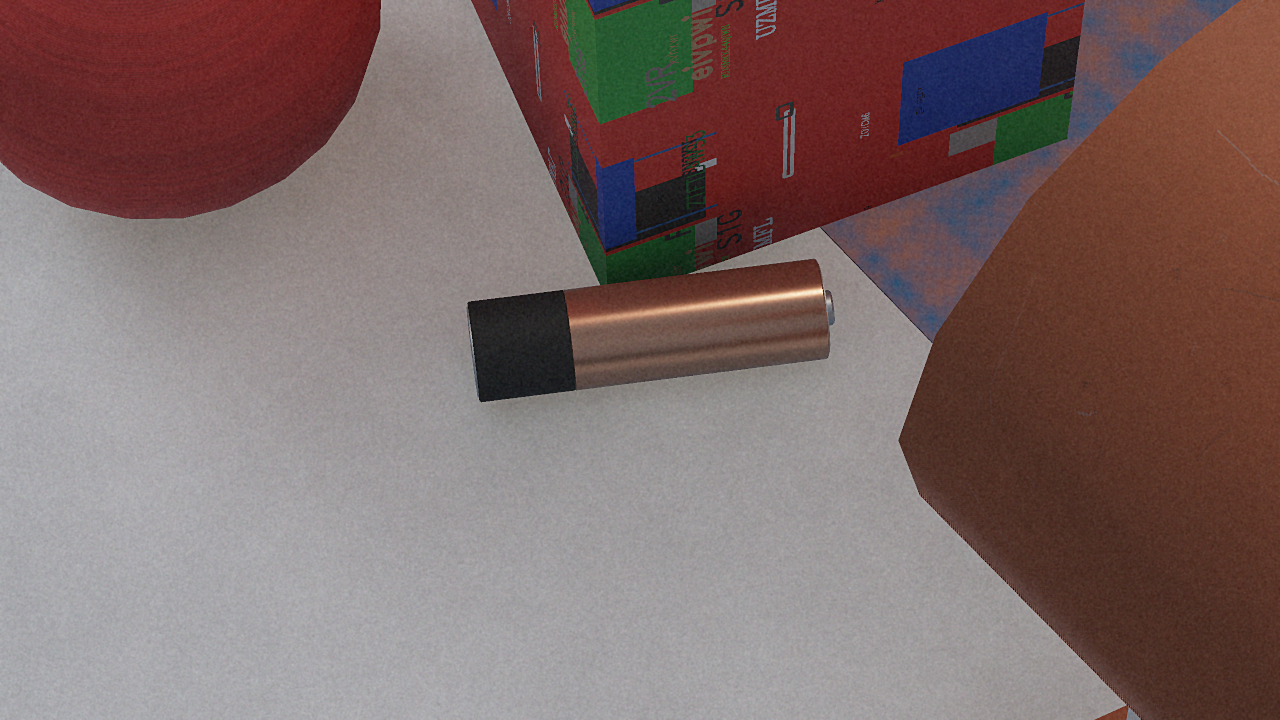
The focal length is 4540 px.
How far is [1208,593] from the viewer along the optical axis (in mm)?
408

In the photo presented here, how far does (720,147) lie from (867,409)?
4.6cm

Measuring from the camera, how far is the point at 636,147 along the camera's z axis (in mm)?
615

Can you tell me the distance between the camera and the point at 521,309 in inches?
24.98

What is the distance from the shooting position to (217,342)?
649mm

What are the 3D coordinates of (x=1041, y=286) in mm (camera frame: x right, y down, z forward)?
(37, -7, 414)

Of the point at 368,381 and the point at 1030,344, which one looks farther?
the point at 368,381

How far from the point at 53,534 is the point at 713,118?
110mm

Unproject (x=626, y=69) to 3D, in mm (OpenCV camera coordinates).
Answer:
(-2, -38, 597)

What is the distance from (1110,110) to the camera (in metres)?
0.664

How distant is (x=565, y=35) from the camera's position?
0.608m

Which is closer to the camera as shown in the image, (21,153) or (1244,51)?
(1244,51)

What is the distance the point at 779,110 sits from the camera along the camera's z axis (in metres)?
0.622

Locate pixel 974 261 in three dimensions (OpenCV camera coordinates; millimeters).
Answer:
(48, -14, 653)

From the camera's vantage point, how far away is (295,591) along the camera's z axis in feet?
2.067

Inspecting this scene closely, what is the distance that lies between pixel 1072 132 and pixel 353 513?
4.72 inches

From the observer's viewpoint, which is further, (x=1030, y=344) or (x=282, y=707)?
(x=282, y=707)

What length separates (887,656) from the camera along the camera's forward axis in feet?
2.047

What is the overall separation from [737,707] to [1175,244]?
0.223 m
